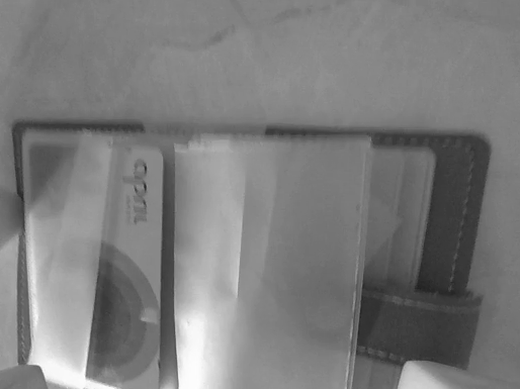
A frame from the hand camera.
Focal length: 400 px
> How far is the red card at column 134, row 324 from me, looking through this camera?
13.5 cm
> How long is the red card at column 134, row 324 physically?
8.8 cm
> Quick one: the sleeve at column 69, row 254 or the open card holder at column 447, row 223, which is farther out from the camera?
The sleeve
